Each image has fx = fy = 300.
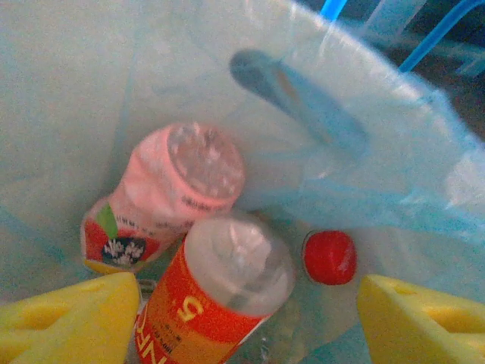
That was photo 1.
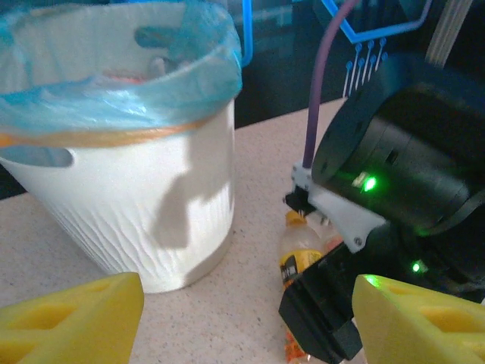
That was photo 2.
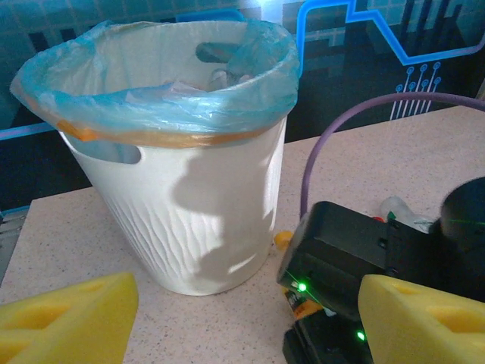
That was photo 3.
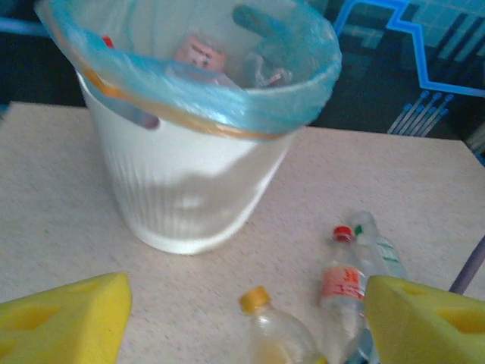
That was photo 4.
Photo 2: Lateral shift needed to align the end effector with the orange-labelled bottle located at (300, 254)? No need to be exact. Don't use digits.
Right sixty-six millimetres
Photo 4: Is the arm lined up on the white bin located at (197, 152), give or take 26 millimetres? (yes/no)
No
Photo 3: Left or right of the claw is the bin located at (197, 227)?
Left
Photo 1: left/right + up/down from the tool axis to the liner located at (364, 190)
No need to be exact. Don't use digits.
Right fifty-three millimetres, up ten millimetres
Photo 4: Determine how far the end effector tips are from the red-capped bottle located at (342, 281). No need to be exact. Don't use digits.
Three hundred fifty-three millimetres
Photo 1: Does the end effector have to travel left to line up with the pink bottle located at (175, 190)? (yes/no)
Yes
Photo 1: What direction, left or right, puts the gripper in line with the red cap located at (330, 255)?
Right
